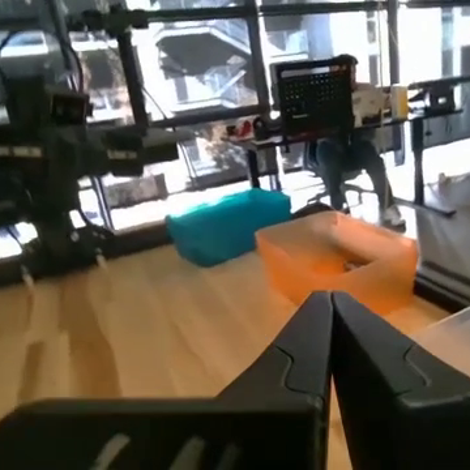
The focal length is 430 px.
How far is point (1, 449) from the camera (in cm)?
3.7
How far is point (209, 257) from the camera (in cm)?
63.0
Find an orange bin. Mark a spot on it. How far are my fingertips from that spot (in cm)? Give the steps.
Where the fingertips would meet: at (335, 307), depth ≈ 10.9 cm
Orange bin: at (328, 252), depth ≈ 60.5 cm
Forward = object depth - fingertip depth = 60.5 - 10.9 = 49.6 cm
Right of the fingertips ≈ 3.8 cm
Down from the fingertips ≈ 0.6 cm
Distance = sqrt(forward^2 + right^2 + down^2) = sqrt(49.6^2 + 3.8^2 + 0.6^2) = 49.7 cm
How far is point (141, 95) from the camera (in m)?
1.448
